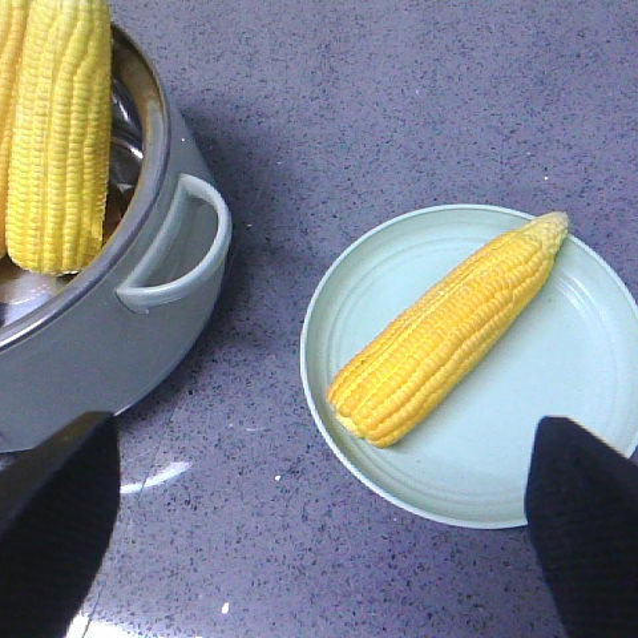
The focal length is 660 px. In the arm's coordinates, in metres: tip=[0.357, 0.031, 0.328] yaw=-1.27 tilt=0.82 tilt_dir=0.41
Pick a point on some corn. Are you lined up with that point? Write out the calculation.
Corn: at (392, 384)
Going straight down, the gripper lands at: (377, 564)
Error right in the picture ≈ 0.012 m
Error up in the picture ≈ 0.085 m
Picture right, in the arm's axes = (cos(yaw), sin(yaw)) = (cos(-1.27), sin(-1.27)) = (0.296, -0.955)
Picture up, in the arm's axes = (-sin(yaw), cos(yaw)) = (0.955, 0.296)
Move = error right · picture right + error up · picture up = 0.012 · (0.296, -0.955) + 0.085 · (0.955, 0.296) = (0.085, 0.014) m
New position = tip + move = (0.357, 0.031) + (0.085, 0.014) = (0.442, 0.045) m
Length of the move = √(0.085² + 0.014²) = 0.086 m
Lined up (within 0.02 m)? 0.086 ≥ 0.02, so no
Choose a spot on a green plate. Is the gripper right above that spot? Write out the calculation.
Green plate: at (573, 359)
Going straight down, the gripper lands at: (377, 564)
Error right in the picture ≈ 0.117 m
Error up in the picture ≈ 0.111 m
Picture right, in the arm's axes = (cos(yaw), sin(yaw)) = (cos(-1.27), sin(-1.27)) = (0.296, -0.955)
Picture up, in the arm's axes = (-sin(yaw), cos(yaw)) = (0.955, 0.296)
Move = error right · picture right + error up · picture up = 0.117 · (0.296, -0.955) + 0.111 · (0.955, 0.296) = (0.141, -0.079) m
New position = tip + move = (0.357, 0.031) + (0.141, -0.079) = (0.498, -0.048) m
Length of the move = √(0.141² + (-0.079)²) = 0.162 m
Lined up (within 0.02 m)? 0.162 ≥ 0.02, so no
